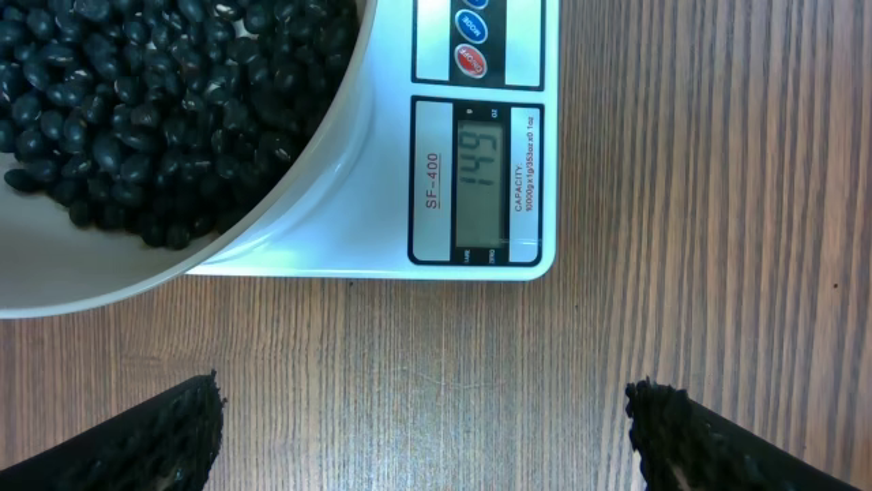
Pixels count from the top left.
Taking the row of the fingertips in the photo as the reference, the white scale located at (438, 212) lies above it.
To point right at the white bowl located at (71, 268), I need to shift 11 cm left and 1 cm up.
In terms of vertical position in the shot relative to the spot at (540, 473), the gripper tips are further up.
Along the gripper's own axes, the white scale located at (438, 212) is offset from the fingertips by 0 cm right, 1 cm up and 10 cm forward.
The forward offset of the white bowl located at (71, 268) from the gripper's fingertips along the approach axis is 4 cm.
